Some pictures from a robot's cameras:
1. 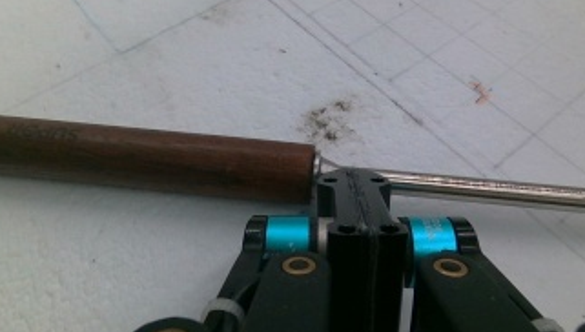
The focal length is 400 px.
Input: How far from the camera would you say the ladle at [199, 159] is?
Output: Roughly 11.4 cm
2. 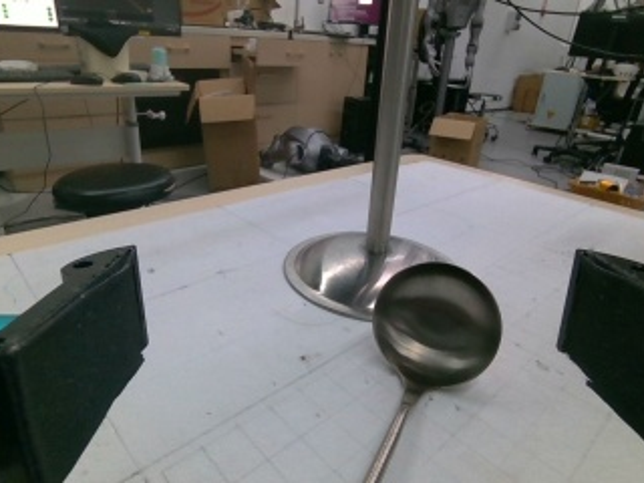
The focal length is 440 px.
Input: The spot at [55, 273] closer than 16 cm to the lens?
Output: No
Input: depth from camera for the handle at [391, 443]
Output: Roughly 20.8 cm
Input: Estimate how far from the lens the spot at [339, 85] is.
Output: Roughly 327.6 cm
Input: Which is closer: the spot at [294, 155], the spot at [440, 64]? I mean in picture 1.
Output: The spot at [294, 155]
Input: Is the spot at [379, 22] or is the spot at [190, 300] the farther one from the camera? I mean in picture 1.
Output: The spot at [379, 22]
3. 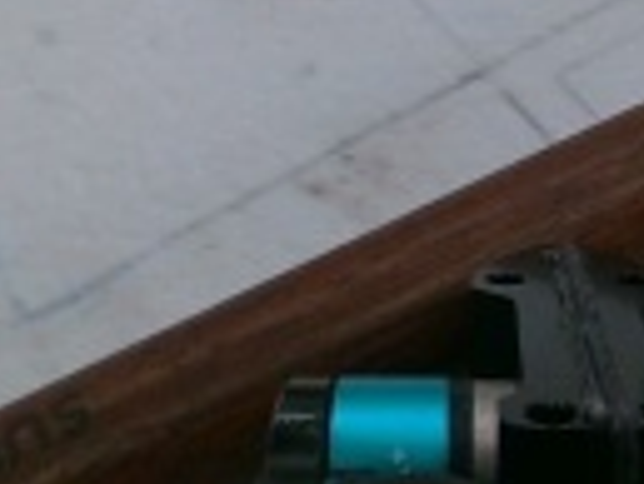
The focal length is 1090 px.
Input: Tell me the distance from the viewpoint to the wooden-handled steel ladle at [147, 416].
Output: Roughly 9.6 cm
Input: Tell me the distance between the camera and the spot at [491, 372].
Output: Roughly 9.5 cm
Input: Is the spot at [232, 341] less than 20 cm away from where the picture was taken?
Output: Yes
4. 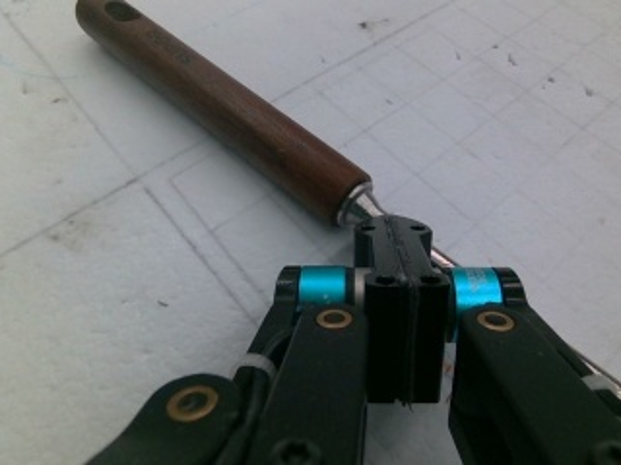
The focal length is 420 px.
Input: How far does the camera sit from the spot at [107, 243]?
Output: Roughly 12.0 cm
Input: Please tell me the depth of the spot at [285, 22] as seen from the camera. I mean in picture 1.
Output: Roughly 16.3 cm
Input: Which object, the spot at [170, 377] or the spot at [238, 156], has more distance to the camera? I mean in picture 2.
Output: The spot at [238, 156]
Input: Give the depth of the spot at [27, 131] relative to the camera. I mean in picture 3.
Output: Roughly 14.5 cm
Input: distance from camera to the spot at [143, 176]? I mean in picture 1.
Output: Roughly 11.7 cm
